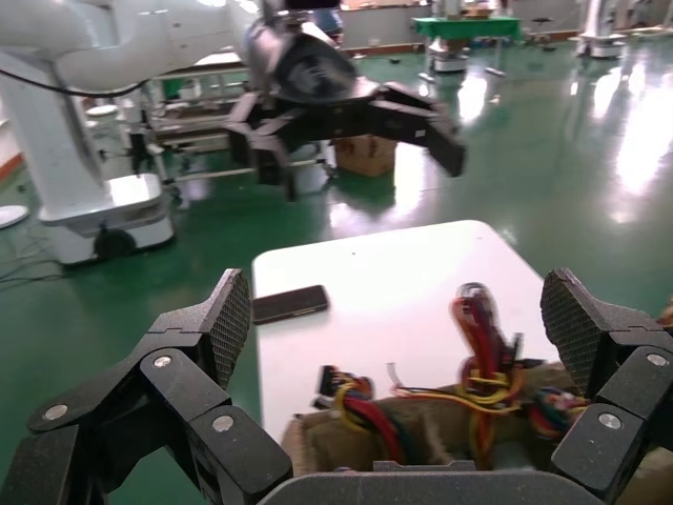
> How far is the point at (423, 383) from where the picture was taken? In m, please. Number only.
0.722
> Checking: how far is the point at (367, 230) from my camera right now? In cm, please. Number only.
259.5
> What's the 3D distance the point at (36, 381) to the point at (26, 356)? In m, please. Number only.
0.179
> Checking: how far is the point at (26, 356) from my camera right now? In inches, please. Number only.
75.0
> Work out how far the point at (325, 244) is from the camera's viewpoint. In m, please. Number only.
1.107
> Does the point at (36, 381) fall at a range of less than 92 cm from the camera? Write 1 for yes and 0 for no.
0
